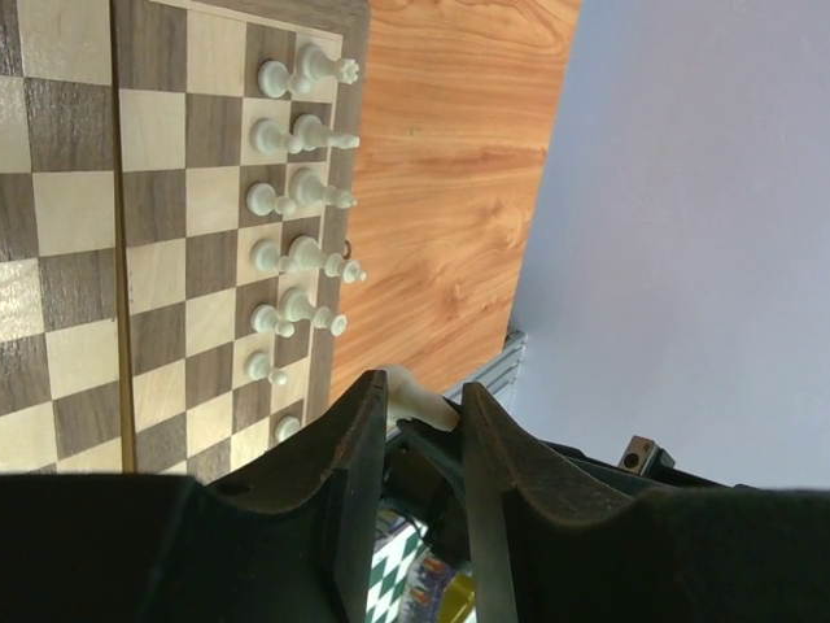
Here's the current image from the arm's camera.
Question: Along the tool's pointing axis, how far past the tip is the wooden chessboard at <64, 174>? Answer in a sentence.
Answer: The wooden chessboard at <64, 174> lies ahead of the gripper tips, along the gripper axis, by 82 millimeters.

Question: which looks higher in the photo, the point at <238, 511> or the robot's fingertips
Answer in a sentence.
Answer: The robot's fingertips are higher in the photo.

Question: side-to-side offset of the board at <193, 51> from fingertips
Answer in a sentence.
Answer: The side offset from the fingertips to the board at <193, 51> works out to 94 millimeters left.

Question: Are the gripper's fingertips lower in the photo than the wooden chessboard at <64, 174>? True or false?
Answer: True.

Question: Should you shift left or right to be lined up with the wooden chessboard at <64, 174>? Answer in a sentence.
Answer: Compared with the jaws, the wooden chessboard at <64, 174> is off to the left.

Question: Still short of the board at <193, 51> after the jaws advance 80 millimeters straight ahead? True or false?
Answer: true

